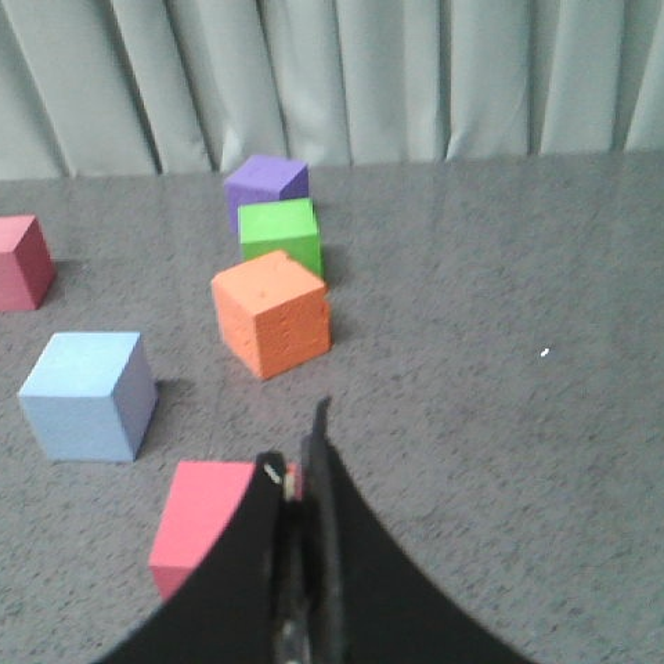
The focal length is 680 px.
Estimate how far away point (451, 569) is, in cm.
35.9
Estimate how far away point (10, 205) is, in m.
0.75
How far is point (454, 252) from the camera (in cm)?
60.0
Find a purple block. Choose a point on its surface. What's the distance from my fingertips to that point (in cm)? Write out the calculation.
Where the fingertips would meet: at (303, 502), depth ≈ 11.7 cm
Purple block: at (264, 179), depth ≈ 61.6 cm
Ahead = object depth − fingertip depth = 61.6 − 11.7 = 49.9 cm
Right of the fingertips ≈ -2.2 cm
Down from the fingertips ≈ -15.6 cm
Total distance = √(ahead² + right² + down²) = √(49.9² + (-2.2)² + (-15.6)²) = 52.3 cm
